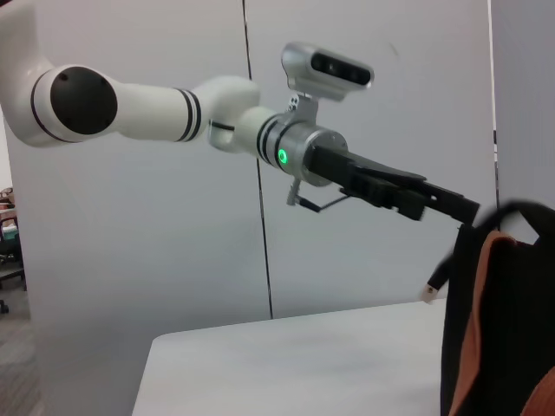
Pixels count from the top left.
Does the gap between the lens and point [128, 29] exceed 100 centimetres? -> no
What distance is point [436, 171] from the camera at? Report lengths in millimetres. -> 912 millimetres
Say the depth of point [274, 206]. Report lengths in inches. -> 34.8 inches
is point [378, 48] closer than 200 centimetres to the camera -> yes
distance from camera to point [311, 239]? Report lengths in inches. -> 35.5 inches
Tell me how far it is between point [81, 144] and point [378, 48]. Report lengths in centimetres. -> 50.3 centimetres
